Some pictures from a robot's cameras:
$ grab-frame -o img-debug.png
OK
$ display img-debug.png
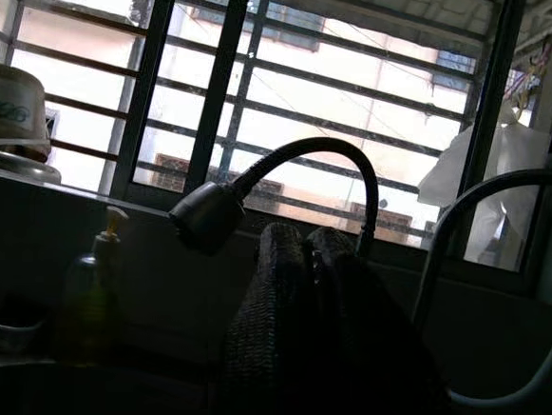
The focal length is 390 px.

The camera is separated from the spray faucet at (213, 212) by 29 cm.
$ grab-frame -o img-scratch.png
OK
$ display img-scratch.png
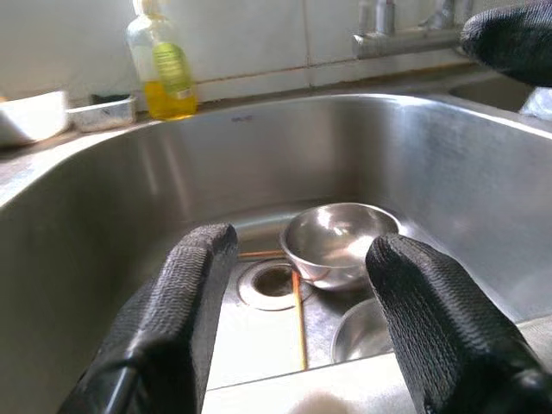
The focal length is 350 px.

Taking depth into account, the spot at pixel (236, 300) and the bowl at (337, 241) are 16 cm apart.
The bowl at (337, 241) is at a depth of 48 cm.
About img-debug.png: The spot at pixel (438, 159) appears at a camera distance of 67 cm.
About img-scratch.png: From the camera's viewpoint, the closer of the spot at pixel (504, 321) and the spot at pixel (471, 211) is the spot at pixel (504, 321).
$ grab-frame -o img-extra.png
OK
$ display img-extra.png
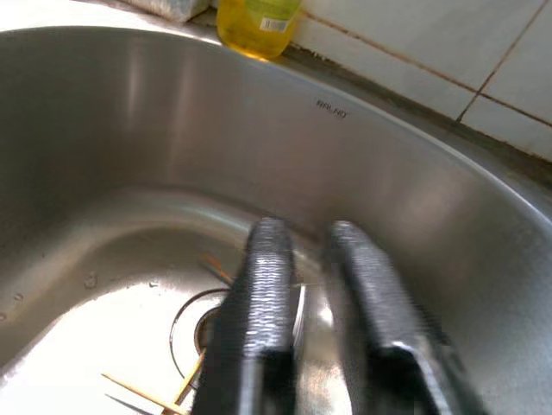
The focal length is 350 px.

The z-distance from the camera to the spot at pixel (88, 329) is 32 cm.
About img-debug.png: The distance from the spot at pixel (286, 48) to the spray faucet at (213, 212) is 48 cm.
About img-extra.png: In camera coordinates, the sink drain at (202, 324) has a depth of 35 cm.
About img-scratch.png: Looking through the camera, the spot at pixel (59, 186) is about 37 cm away.
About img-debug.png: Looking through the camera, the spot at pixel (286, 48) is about 68 cm away.
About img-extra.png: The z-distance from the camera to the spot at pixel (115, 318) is 33 cm.
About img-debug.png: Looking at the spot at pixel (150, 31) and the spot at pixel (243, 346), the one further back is the spot at pixel (150, 31).
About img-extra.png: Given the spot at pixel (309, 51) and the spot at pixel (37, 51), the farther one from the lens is the spot at pixel (309, 51).
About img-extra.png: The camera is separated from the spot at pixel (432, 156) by 32 cm.
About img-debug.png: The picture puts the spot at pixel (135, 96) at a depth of 62 cm.
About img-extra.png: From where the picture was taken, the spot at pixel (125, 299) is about 35 cm away.
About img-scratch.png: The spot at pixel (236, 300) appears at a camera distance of 47 cm.
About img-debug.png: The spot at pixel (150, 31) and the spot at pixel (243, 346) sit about 67 cm from each other.
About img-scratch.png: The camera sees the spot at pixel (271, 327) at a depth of 42 cm.
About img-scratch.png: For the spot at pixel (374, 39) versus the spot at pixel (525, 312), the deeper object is the spot at pixel (374, 39).
